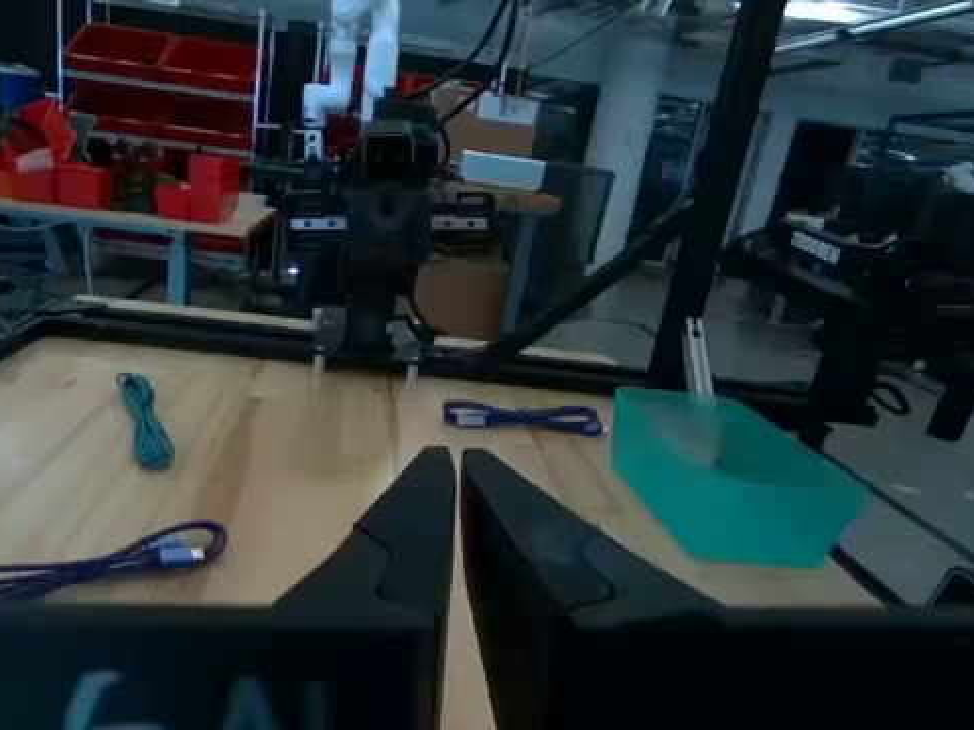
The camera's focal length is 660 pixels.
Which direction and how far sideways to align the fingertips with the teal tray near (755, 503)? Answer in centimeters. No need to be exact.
23 cm right
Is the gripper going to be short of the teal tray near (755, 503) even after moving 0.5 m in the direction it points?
No
